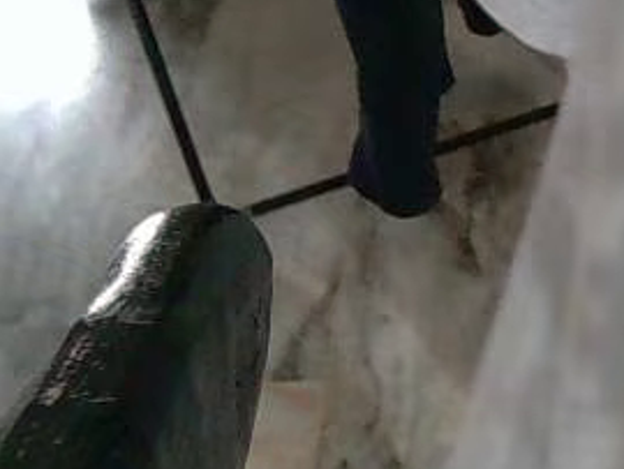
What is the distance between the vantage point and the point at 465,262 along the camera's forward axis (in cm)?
106.0

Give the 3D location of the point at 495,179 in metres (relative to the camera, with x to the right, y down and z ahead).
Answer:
(0.231, -0.070, 1.148)

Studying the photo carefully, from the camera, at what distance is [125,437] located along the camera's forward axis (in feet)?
0.22

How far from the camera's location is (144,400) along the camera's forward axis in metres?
0.07

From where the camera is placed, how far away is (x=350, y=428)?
3.079ft

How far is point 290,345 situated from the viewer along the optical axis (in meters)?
1.03

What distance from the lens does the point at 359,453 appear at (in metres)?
0.92

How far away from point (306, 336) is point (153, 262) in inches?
37.43

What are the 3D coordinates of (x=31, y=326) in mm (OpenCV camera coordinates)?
(-313, 104, 1123)

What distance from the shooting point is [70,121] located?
141.3 cm

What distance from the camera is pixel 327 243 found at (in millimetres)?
1127

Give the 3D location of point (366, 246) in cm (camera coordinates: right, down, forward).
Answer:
(6.6, 1.3, 111.1)

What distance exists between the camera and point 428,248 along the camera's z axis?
1089 millimetres

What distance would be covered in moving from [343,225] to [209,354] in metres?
1.06
